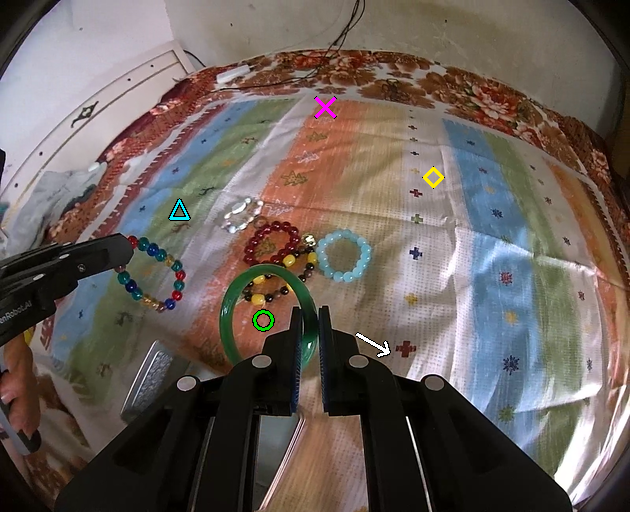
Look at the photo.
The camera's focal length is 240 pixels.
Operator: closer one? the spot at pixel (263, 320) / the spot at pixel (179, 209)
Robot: The spot at pixel (263, 320)
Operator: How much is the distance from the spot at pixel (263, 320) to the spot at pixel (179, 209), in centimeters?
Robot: 24.7 cm
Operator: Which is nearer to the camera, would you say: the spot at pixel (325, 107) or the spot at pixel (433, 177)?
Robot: The spot at pixel (433, 177)
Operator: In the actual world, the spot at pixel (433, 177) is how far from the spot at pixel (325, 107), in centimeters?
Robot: 33.2 cm
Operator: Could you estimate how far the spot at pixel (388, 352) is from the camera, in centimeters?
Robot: 21.3 cm
